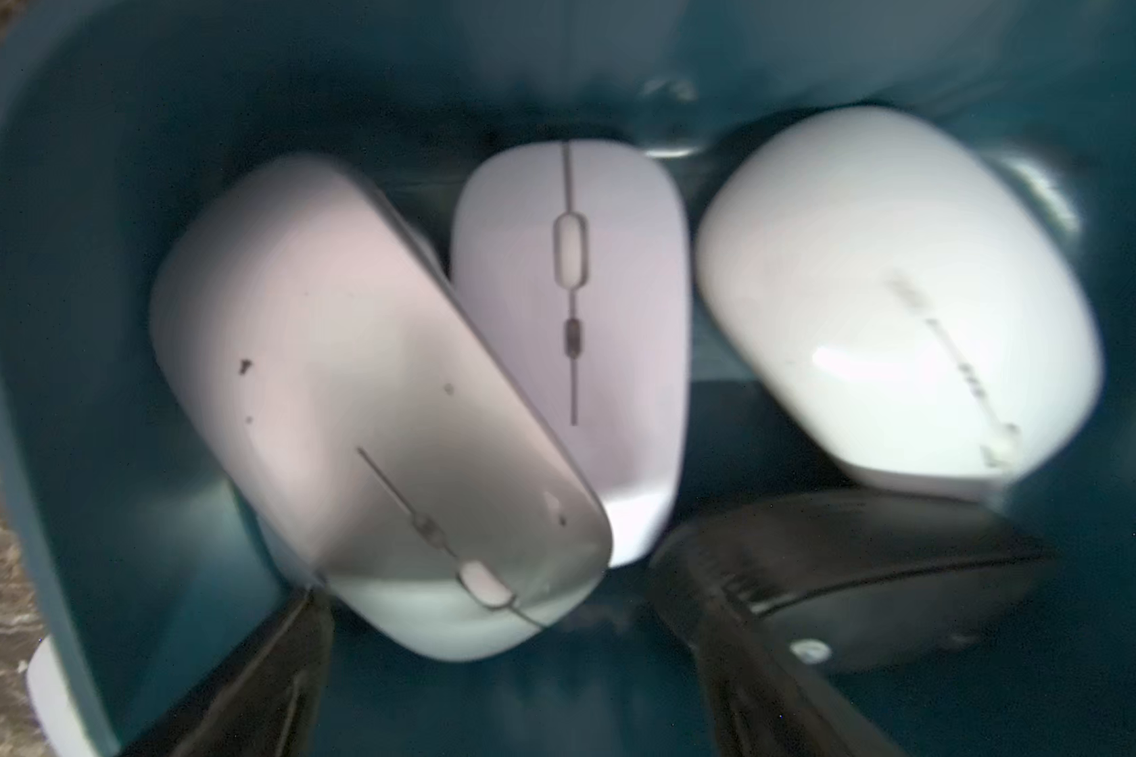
What's the biggest dimension of the white mouse at (880, 315)?
A) 6 centimeters B) 14 centimeters C) 10 centimeters
C
How far away from the viewer does the silver mouse at (333, 373) sit?
A) 5 centimeters B) 8 centimeters
B
